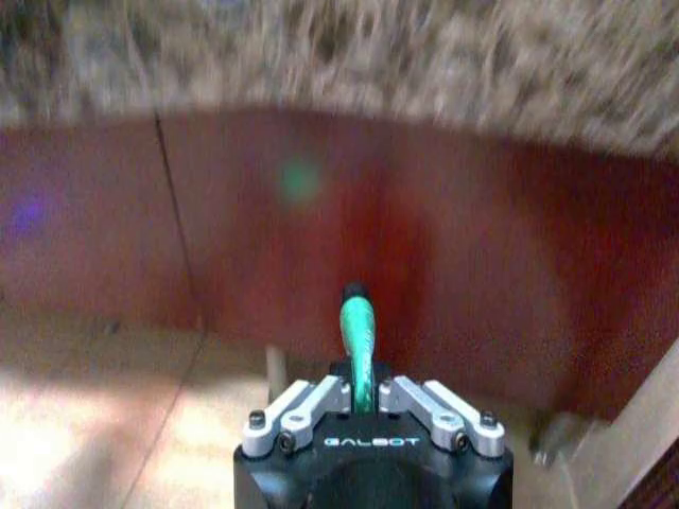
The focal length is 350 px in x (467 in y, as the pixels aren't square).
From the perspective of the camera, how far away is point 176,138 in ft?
1.614

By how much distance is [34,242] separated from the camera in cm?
63.8

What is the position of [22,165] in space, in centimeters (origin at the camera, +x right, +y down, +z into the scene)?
(-52.1, -11.7, 55.6)

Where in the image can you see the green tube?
[358, 335]

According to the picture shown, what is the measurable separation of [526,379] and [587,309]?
13.9 cm

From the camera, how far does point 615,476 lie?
2.022ft

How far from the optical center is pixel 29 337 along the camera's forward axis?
2.947 ft

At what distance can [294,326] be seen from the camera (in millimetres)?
626

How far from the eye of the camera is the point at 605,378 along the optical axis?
1.885ft

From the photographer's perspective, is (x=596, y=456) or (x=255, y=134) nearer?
(x=255, y=134)

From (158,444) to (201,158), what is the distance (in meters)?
0.515

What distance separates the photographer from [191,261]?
1.957ft

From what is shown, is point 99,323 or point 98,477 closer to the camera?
point 98,477

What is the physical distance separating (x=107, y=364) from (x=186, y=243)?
481 millimetres

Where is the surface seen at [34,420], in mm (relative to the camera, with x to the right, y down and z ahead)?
(-686, 264, 760)

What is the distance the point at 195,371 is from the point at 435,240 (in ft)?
2.162

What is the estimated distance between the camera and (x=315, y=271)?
22.28 inches

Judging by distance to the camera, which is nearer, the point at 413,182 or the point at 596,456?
the point at 413,182
